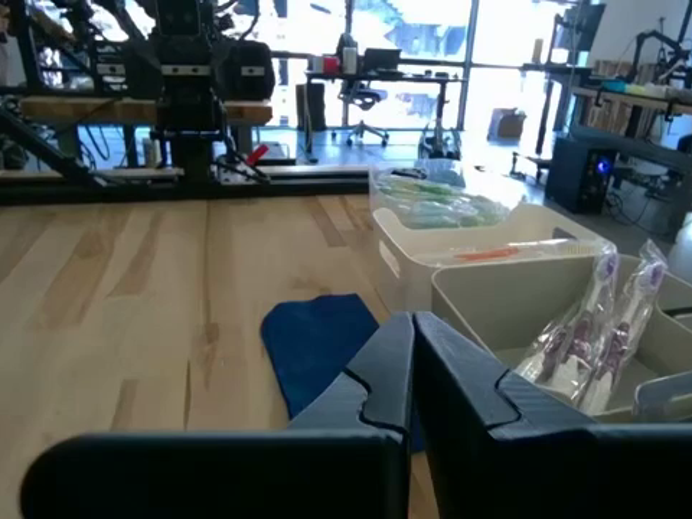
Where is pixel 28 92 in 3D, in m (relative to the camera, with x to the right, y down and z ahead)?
(-1.037, -0.545, 1.587)

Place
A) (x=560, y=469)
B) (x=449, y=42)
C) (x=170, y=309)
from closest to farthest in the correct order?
(x=560, y=469) → (x=170, y=309) → (x=449, y=42)

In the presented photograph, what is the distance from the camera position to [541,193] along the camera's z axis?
11.940ft

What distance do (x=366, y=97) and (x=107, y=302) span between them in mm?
4171

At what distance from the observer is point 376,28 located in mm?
4053

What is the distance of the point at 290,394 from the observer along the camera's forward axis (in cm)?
32.9

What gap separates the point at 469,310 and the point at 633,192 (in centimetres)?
359.4

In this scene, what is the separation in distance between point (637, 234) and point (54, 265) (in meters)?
3.309

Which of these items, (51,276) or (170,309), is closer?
(170,309)

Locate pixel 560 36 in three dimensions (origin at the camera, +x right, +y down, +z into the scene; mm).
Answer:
(1809, -1880, 3803)

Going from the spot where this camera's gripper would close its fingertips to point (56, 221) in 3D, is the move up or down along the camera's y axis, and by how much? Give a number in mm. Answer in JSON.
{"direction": "up", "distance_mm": 66}

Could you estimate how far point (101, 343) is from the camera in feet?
1.255

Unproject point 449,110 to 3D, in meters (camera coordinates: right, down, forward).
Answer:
(1.014, -1.460, 4.514)

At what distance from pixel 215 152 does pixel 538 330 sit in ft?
1.833

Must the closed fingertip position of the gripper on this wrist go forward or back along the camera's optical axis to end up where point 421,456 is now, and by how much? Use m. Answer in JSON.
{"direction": "forward", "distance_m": 0.177}

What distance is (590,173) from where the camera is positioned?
10.583 ft

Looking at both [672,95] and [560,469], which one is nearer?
[560,469]

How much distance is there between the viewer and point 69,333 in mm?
393

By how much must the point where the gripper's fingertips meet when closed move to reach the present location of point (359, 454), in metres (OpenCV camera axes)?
(-0.017, -0.003, -0.074)

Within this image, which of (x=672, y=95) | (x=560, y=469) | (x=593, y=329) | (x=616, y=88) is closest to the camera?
(x=560, y=469)

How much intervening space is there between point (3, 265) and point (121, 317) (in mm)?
180

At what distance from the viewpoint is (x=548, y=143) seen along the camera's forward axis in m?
4.325

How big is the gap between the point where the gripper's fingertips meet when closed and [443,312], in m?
0.198

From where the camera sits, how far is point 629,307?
12.63 inches

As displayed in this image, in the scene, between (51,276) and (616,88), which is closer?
(51,276)

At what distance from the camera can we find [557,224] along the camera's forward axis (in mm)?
469

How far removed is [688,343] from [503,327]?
13.1cm
